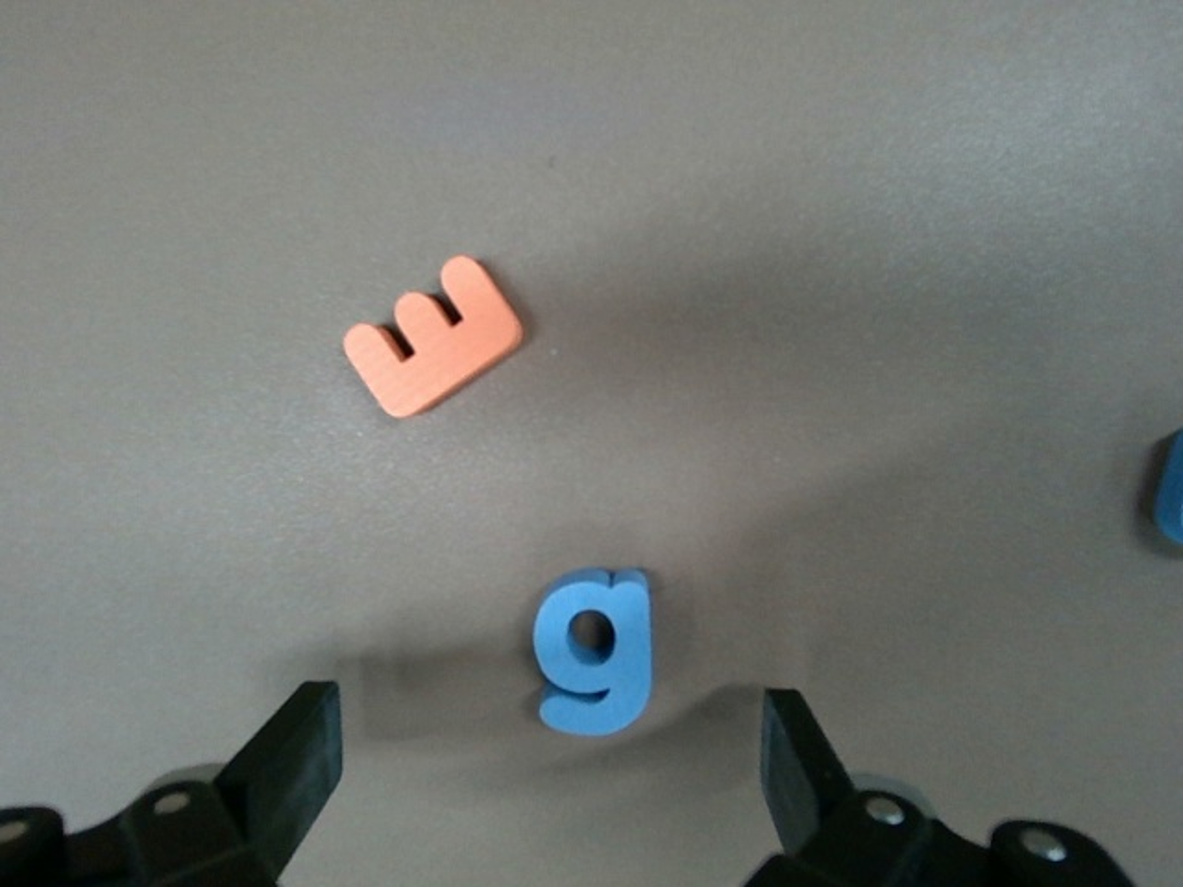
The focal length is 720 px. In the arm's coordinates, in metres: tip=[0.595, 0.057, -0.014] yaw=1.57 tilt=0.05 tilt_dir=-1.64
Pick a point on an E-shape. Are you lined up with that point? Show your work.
E-shape: pixel (453, 352)
Going straight down, the gripper lands at: (552, 722)
Gap right in the picture ~ -0.015 m
Gap up in the picture ~ 0.083 m
Picture right, in the arm's axes = (cos(yaw), sin(yaw)) = (cos(1.57), sin(1.57)) = (0.001, 1.000)
Picture up, in the arm's axes = (-sin(yaw), cos(yaw)) = (-1.000, 0.001)
Move = gap right * picture right + gap up * picture up = -0.015 * (0.001, 1.000) + 0.083 * (-1.000, 0.001) = (-0.083, -0.015) m
New position = tip + move = (0.595, 0.057) + (-0.083, -0.015) = (0.512, 0.042) m
Distance to move = sqrt((-0.083)**2 + (-0.015)**2) = 0.084 m
Lined up (within 0.02 m)? 0.084 >= 0.02, so no
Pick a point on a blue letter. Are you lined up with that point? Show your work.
Blue letter: pixel (597, 688)
Going straight down, the gripper lands at: (552, 722)
Gap right in the picture ~ 0.012 m
Gap up in the picture ~ 0.015 m
Picture right, in the arm's axes = (cos(yaw), sin(yaw)) = (cos(1.57), sin(1.57)) = (0.001, 1.000)
Picture up, in the arm's axes = (-sin(yaw), cos(yaw)) = (-1.000, 0.001)
Move = gap right * picture right + gap up * picture up = 0.012 * (0.001, 1.000) + 0.015 * (-1.000, 0.001) = (-0.015, 0.012) m
New position = tip + move = (0.595, 0.057) + (-0.015, 0.012) = (0.580, 0.069) m
Distance to move = sqrt((-0.015)**2 + 0.012**2) = 0.019 m
Lined up (within 0.02 m)? 0.019 < 0.02, so yes
